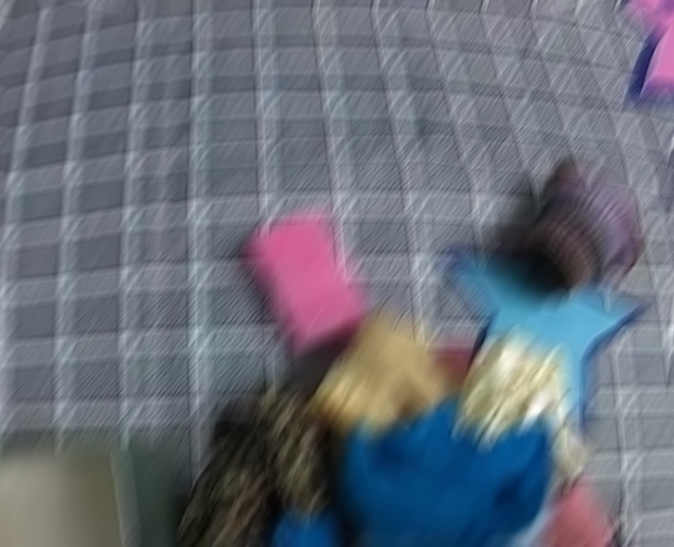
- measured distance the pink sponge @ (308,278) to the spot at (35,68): 29 centimeters
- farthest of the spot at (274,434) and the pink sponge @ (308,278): the pink sponge @ (308,278)
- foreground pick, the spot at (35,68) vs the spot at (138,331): the spot at (138,331)
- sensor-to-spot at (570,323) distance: 31 centimeters
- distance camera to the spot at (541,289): 31 centimeters
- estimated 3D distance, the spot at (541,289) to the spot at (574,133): 13 centimeters
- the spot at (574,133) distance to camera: 35 centimeters
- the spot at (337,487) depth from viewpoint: 24 centimeters
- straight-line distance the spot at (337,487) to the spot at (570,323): 17 centimeters
